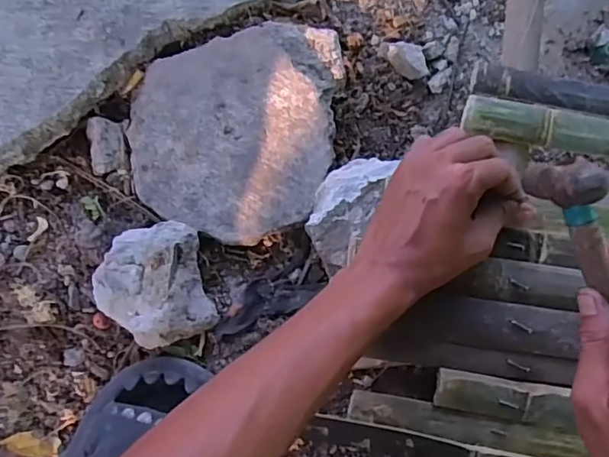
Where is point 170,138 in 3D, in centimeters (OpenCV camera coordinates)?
(-12.6, -8.5, 51.0)

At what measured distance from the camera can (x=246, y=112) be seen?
503 mm

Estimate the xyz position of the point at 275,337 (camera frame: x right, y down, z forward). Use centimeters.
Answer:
(-1.8, 6.7, 33.4)

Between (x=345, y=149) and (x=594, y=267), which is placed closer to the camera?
(x=594, y=267)

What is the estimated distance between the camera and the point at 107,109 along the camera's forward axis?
20.82 inches

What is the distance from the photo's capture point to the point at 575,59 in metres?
0.532

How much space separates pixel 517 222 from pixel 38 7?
1.590 ft

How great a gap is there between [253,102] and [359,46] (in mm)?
120

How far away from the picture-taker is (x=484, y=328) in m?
0.418

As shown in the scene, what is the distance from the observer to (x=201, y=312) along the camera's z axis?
1.566 feet

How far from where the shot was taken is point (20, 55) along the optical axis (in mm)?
505

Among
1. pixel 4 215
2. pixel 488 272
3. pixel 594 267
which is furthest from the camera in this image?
pixel 4 215

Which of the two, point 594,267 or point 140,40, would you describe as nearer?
point 594,267

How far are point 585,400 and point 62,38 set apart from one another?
52.5 centimetres

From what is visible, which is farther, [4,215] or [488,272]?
[4,215]

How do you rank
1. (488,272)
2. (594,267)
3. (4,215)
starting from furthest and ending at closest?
(4,215), (488,272), (594,267)

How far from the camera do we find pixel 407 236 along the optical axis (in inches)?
14.90

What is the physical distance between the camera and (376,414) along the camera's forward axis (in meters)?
0.431

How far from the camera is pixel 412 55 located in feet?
1.716

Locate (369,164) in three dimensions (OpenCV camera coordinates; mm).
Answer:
(57, -56, 473)

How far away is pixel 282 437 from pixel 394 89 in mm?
360

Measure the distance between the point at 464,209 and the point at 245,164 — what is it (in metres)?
0.210

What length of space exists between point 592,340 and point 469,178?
126mm
